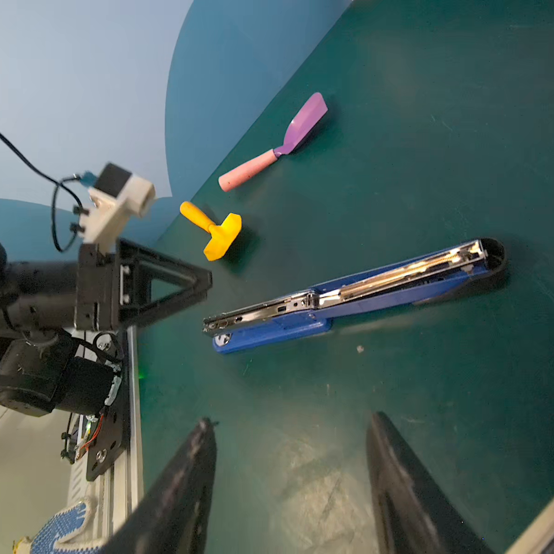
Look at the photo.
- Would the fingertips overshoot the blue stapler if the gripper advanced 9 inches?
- Yes.
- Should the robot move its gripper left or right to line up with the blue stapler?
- Right.
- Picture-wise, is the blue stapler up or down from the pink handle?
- Down.
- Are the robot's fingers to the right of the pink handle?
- Yes.
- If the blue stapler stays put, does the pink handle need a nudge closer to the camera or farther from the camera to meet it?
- Closer.
